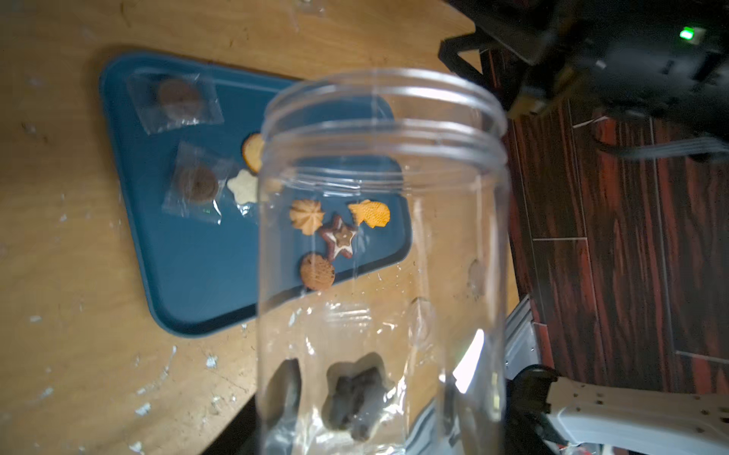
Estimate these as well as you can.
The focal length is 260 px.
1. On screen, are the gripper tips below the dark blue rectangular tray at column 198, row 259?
Yep.
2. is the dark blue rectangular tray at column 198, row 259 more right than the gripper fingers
Nope.
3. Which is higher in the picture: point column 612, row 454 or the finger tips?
The finger tips.
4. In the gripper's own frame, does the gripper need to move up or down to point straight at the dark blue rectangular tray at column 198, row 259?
Down.
